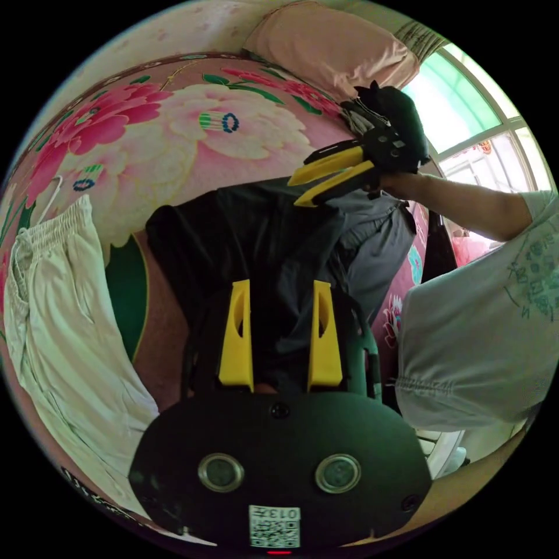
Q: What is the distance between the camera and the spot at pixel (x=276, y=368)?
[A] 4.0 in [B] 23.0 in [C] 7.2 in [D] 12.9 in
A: [C]
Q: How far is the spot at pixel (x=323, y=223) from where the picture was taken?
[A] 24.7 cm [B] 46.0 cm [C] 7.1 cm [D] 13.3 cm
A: [A]
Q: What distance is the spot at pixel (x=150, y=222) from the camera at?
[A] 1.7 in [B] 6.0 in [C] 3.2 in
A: [B]
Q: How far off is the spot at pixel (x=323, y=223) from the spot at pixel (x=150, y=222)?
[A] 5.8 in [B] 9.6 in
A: [B]
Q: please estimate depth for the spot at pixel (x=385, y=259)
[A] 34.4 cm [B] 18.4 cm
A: [A]
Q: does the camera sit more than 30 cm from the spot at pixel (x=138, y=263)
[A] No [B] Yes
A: [A]
